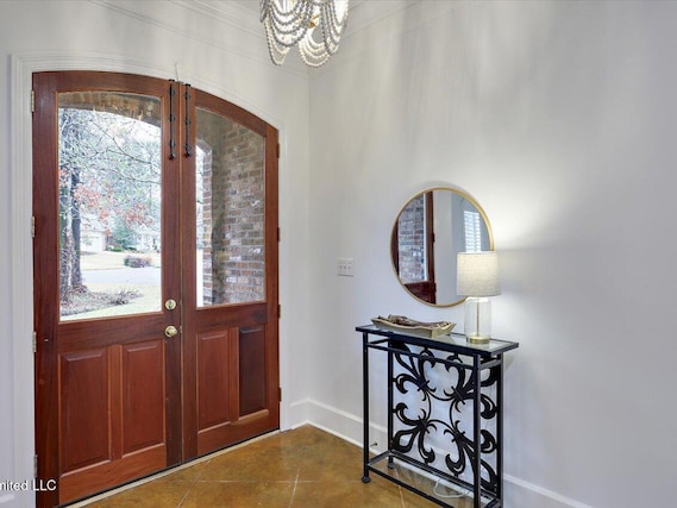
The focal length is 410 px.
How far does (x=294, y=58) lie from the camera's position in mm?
3249

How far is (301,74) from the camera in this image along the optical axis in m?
3.33

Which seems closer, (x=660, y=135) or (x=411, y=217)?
(x=660, y=135)

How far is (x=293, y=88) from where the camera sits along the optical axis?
327cm

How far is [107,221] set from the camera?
2371 mm

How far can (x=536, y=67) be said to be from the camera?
2.09 meters

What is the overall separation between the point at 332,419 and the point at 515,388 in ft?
4.87

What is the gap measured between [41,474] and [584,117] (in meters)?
3.25

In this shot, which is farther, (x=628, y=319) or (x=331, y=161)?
(x=331, y=161)

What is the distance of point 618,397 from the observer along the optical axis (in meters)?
1.86

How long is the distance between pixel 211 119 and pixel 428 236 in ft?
5.44

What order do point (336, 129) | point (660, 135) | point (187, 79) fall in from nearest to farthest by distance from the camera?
1. point (660, 135)
2. point (187, 79)
3. point (336, 129)

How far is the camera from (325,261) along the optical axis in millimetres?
3228

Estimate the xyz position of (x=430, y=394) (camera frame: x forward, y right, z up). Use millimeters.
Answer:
(2422, 536, -824)

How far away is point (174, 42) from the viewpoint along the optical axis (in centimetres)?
261

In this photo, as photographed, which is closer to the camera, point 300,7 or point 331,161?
point 300,7

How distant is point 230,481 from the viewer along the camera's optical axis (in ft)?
8.12

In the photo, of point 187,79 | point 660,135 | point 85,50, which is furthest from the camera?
point 187,79

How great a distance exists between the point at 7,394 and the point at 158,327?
2.55 feet

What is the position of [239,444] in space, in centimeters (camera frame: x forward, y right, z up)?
(293, -71, -136)

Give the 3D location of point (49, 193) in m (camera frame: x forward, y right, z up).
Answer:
(2.16, -1.53, 0.32)

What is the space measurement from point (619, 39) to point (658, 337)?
131 cm

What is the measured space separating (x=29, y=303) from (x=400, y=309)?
82.1 inches
